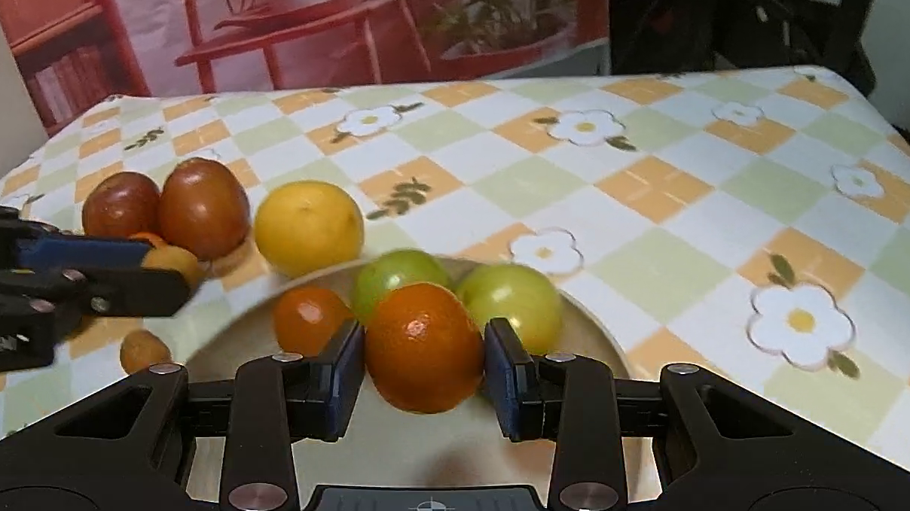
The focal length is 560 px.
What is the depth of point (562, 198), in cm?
33.7
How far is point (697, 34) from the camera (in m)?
1.165
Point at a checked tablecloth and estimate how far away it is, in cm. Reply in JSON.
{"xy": [715, 202], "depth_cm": 30.4}
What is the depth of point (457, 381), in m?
0.136
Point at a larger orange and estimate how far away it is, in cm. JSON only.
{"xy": [425, 345], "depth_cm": 13.5}
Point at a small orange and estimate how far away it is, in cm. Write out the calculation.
Location: (309, 317)
Edges: (279, 347), (332, 291)
Apparent span = √((332 − 279)² + (347 − 291)²) = 77 px
True span ≈ 3.5 cm
Depth = focal length × true span / apparent span = 560 × 3.5 / 77 = 25.5 cm
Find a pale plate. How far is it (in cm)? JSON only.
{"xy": [596, 335], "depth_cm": 21.2}
